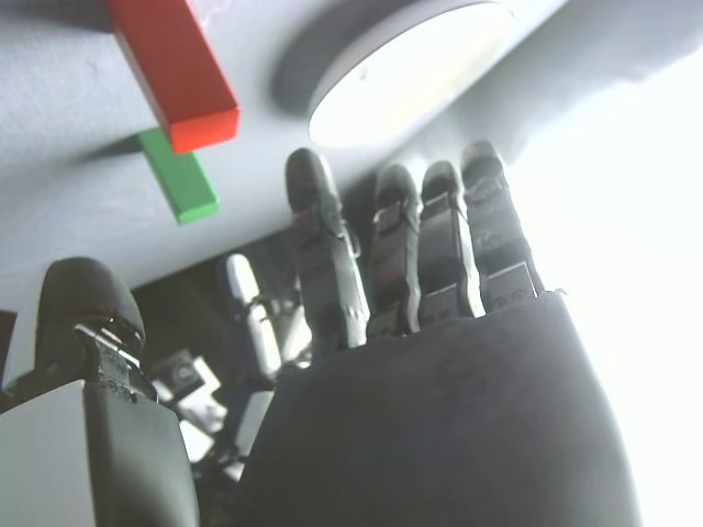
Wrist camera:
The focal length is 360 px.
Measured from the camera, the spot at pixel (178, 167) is 23 cm away.
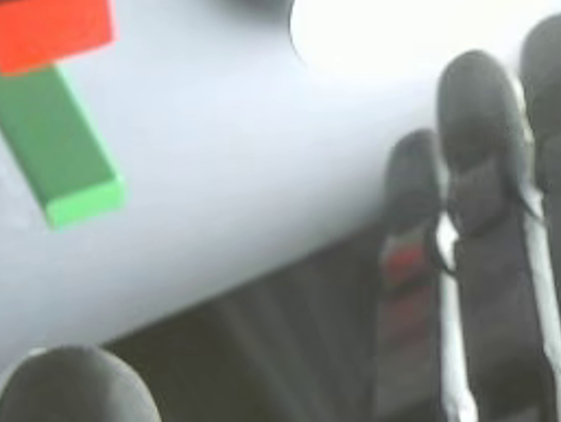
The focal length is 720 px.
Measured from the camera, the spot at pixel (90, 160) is 29 cm away.
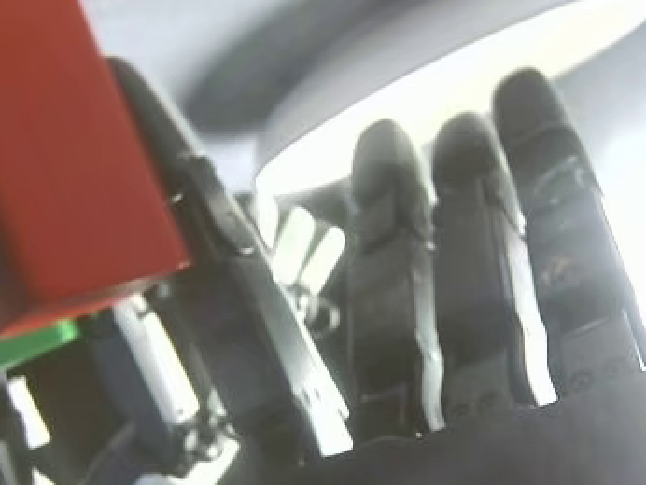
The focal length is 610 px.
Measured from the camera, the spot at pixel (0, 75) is 10 cm away.
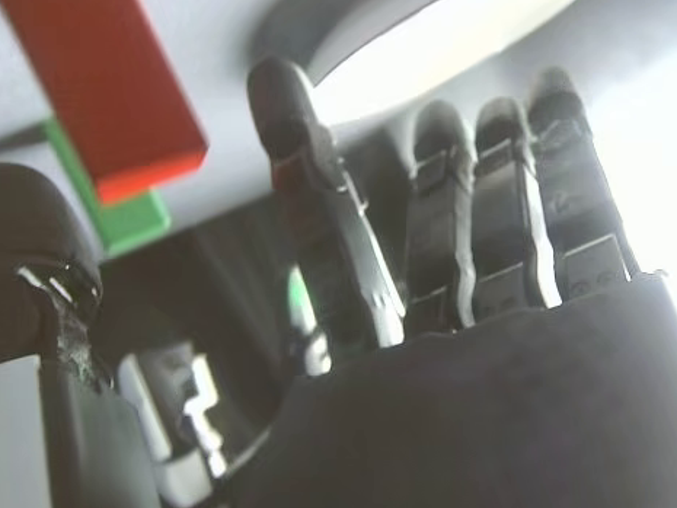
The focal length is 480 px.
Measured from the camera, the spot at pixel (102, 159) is 12 cm away.
